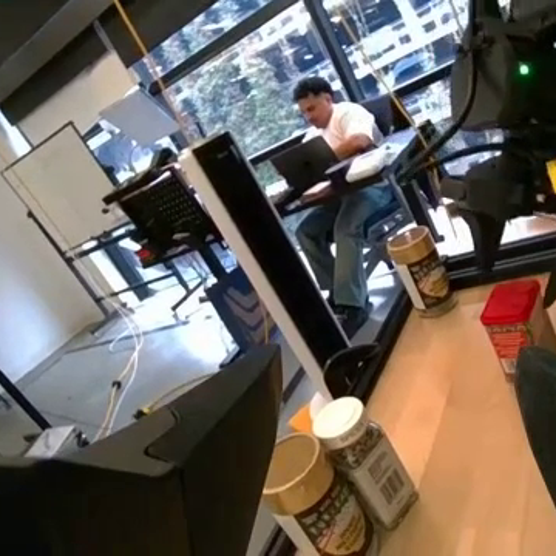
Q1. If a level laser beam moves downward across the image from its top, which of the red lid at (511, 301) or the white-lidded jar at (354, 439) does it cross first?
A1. The red lid

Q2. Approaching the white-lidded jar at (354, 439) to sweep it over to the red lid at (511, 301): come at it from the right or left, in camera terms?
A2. Left

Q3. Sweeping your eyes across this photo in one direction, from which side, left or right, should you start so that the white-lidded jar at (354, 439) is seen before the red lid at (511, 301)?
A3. Left

